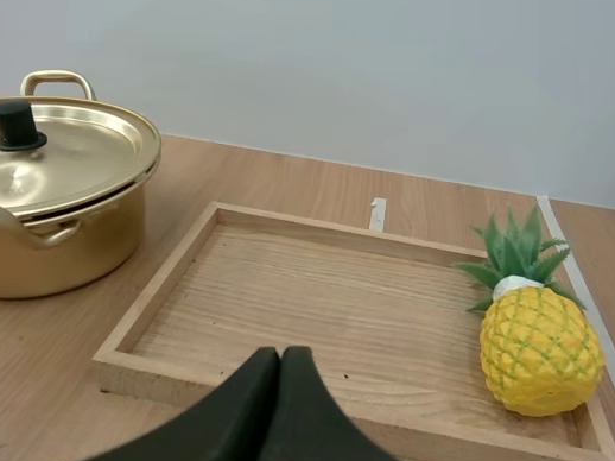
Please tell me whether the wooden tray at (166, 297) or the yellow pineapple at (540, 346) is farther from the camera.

The wooden tray.

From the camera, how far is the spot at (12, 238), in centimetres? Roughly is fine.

24 cm.

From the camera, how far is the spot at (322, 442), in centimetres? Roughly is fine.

7 cm.

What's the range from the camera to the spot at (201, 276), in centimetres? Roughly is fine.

31 cm.

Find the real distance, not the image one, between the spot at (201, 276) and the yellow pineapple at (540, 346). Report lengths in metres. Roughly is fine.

0.21 m.

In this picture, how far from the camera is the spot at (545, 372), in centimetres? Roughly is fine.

21 cm.

